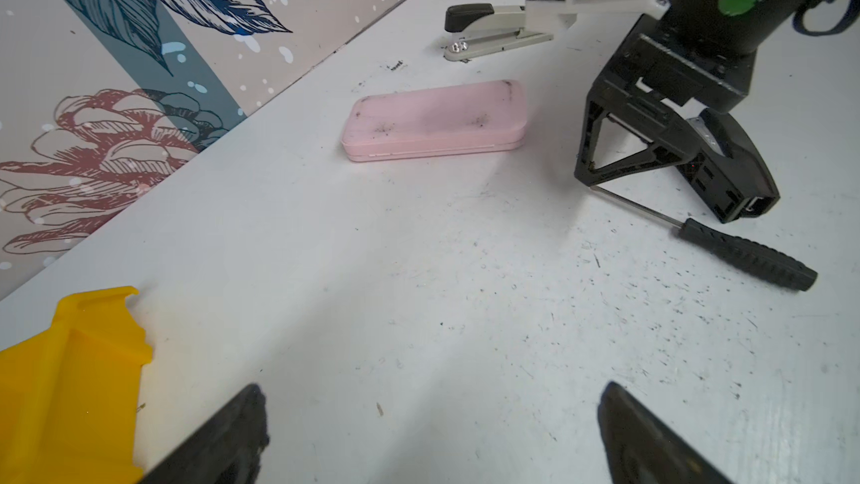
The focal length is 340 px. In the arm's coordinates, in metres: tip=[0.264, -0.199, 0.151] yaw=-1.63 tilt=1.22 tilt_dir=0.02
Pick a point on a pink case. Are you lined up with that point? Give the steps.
Pink case: at (458, 120)
Where the gripper would land if lowered vertically: (475, 470)
Error right in the picture ≈ 0.015 m, ignoring height (the point only appears left of the landing spot because of the viewpoint)
Error up in the picture ≈ 0.273 m
Picture right, in the arm's axes = (cos(yaw), sin(yaw)) = (cos(-1.63), sin(-1.63)) = (-0.059, -0.998)
Picture up, in the arm's axes = (-sin(yaw), cos(yaw)) = (0.998, -0.059)
Move = error right × picture right + error up × picture up = 0.015 × (-0.059, -0.998) + 0.273 × (0.998, -0.059) = (0.272, -0.031) m
New position = tip + move = (0.264, -0.199) + (0.272, -0.031) = (0.536, -0.230) m
Length of the move = √(0.272² + (-0.031)²) = 0.274 m
Lined up (within 0.02 m)? 0.274 ≥ 0.02, so no
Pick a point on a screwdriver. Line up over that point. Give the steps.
Screwdriver: at (748, 255)
Where the gripper would land if lowered vertically: (475, 470)
Error right in the picture ≈ 0.201 m
Error up in the picture ≈ 0.105 m
Picture right, in the arm's axes = (cos(yaw), sin(yaw)) = (cos(-1.63), sin(-1.63)) = (-0.059, -0.998)
Picture up, in the arm's axes = (-sin(yaw), cos(yaw)) = (0.998, -0.059)
Move = error right × picture right + error up × picture up = 0.201 × (-0.059, -0.998) + 0.105 × (0.998, -0.059) = (0.093, -0.207) m
New position = tip + move = (0.264, -0.199) + (0.093, -0.207) = (0.357, -0.406) m
Length of the move = √(0.093² + (-0.207)²) = 0.227 m
Lined up to begin with (within 0.02 m)? 0.227 ≥ 0.02, so no
